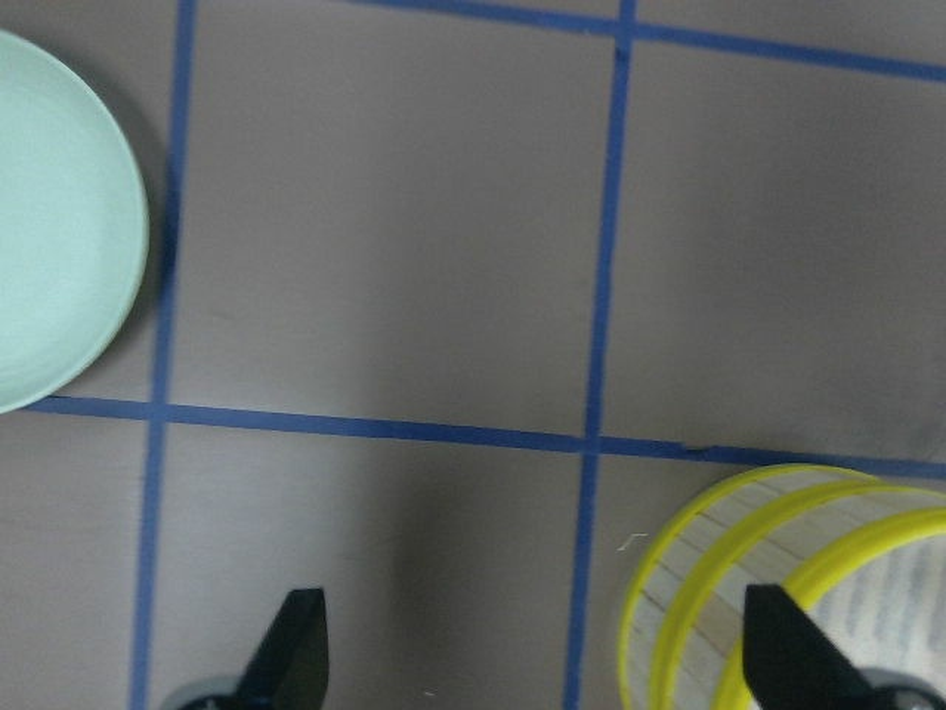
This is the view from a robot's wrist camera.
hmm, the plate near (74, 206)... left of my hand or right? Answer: Left
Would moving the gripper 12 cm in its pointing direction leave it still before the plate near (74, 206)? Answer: Yes
